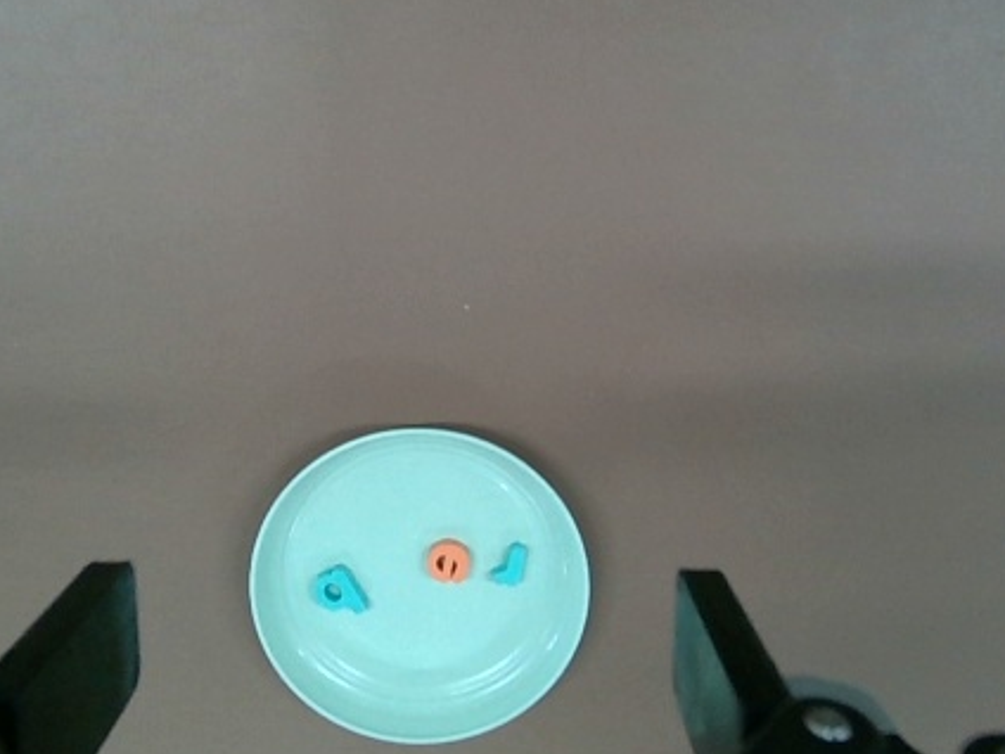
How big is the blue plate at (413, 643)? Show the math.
True span ≈ 19.7 cm
Edges: (304, 470), (534, 700)
Span in pixels = sqrt((534 - 304)^2 + (700 - 470)^2) = 325 px
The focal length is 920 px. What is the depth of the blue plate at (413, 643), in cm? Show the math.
Depth = focal length * true span / span in pixels = 920 * 19.7 / 325 = 55.8 cm
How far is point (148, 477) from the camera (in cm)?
55.1
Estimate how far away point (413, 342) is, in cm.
53.6
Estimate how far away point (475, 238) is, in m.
0.527
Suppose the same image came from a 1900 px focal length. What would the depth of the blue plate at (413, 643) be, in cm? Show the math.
Depth = focal length * true span / span in pixels = 1900 * 19.7 / 325 = 115.2 cm
